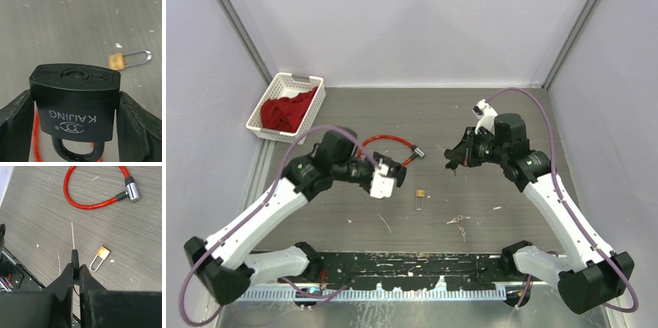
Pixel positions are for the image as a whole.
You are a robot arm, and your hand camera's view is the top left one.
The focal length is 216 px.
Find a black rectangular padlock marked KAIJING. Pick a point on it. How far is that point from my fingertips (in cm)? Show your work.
Where the fingertips would meet: at (72, 97), depth: about 14.9 cm
Black rectangular padlock marked KAIJING: at (74, 100), depth: about 12.7 cm
Ahead = object depth - fingertip depth = 12.7 - 14.9 = -2.2 cm
Right of the fingertips: about 0.1 cm
Down from the fingertips: about -0.1 cm
Total distance = sqrt(ahead^2 + right^2 + down^2) = sqrt((-2.2)^2 + 0.1^2 + (-0.1)^2) = 2.2 cm
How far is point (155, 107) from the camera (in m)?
0.352
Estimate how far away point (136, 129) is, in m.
0.088
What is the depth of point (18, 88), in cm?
53.5
